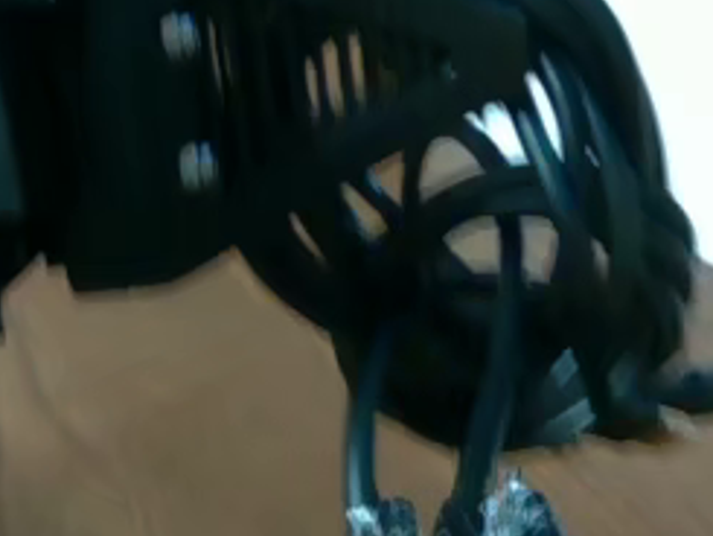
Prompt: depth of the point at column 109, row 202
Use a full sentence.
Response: The point at column 109, row 202 sits 154 mm from the camera.

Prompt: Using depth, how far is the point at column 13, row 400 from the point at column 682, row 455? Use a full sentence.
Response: The point at column 13, row 400 and the point at column 682, row 455 are 495 mm apart.

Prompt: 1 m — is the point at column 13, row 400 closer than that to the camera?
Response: Yes

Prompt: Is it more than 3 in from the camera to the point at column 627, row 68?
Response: Yes

